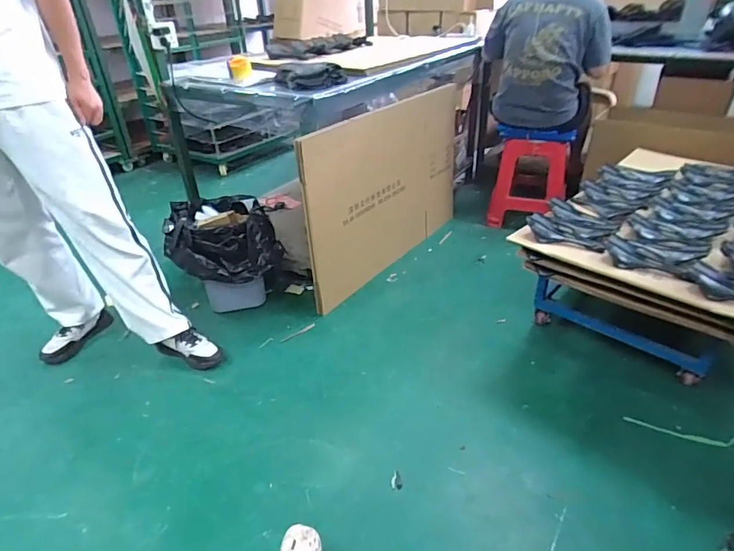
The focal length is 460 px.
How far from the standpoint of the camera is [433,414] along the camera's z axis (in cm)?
132.3

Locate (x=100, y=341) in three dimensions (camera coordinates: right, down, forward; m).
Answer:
(-0.951, 0.234, 1.649)

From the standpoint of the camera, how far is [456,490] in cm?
115.5

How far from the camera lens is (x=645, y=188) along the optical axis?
163.2 centimetres

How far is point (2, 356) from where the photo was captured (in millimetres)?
1592

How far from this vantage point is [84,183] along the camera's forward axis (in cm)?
132.3

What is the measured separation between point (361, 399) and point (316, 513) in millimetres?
381

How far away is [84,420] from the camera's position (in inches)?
53.61

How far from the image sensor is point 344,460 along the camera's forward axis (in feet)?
3.910

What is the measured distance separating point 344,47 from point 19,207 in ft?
4.787

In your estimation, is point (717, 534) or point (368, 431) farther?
point (368, 431)

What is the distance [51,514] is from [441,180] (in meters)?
1.866

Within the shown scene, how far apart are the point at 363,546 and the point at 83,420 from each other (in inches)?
35.49

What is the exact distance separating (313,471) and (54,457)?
28.24 inches

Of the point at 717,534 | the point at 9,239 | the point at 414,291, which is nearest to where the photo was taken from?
the point at 717,534

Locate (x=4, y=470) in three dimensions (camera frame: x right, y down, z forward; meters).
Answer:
(-0.971, 0.521, 1.240)

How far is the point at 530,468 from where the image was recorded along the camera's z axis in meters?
1.173

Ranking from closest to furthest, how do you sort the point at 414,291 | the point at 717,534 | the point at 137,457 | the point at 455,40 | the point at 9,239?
the point at 717,534
the point at 137,457
the point at 9,239
the point at 414,291
the point at 455,40

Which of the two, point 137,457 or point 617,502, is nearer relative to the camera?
point 617,502

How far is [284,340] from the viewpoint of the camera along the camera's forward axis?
167.7 centimetres

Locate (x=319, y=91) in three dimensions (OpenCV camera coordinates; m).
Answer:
(-0.154, -0.599, 1.507)

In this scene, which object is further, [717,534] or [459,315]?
[459,315]

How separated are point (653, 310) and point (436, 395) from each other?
648mm
